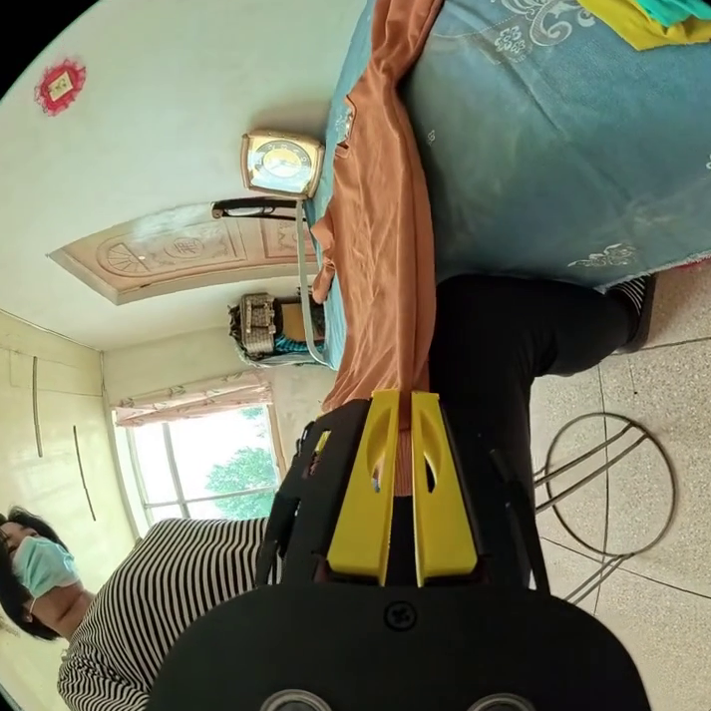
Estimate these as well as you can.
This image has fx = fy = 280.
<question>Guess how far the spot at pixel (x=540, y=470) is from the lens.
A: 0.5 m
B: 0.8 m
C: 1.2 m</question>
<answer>B</answer>
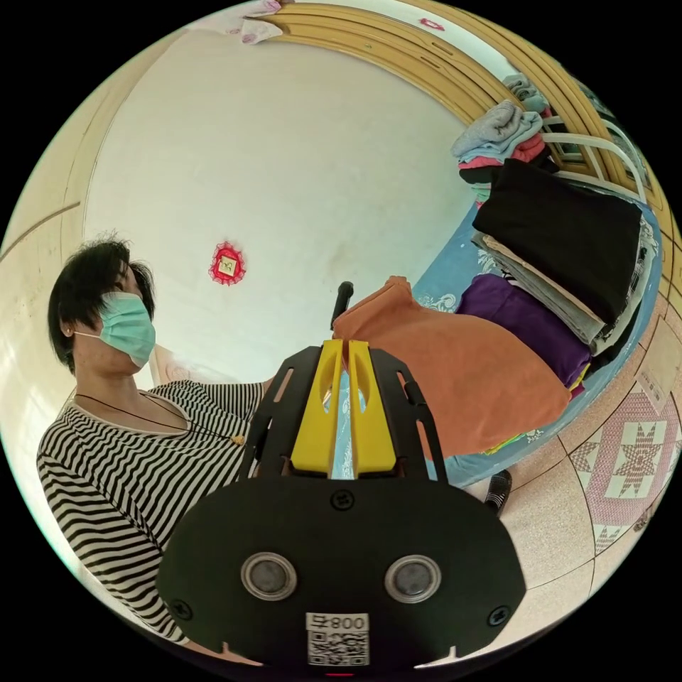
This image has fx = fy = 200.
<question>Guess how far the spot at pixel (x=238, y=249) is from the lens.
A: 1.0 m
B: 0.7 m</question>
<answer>A</answer>
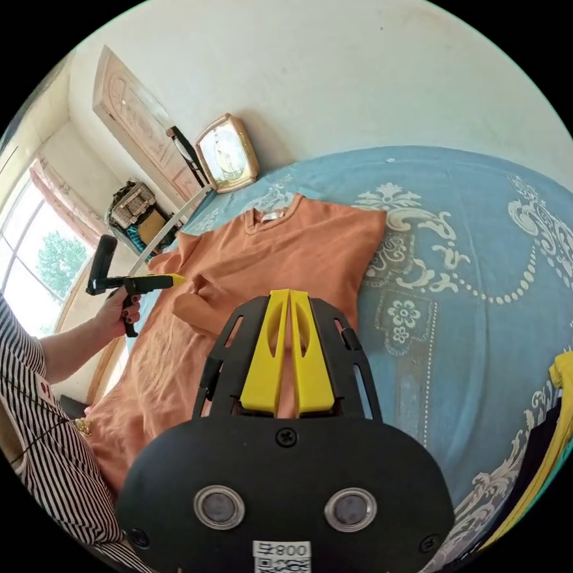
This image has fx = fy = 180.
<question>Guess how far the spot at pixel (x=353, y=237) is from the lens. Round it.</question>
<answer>0.3 m</answer>
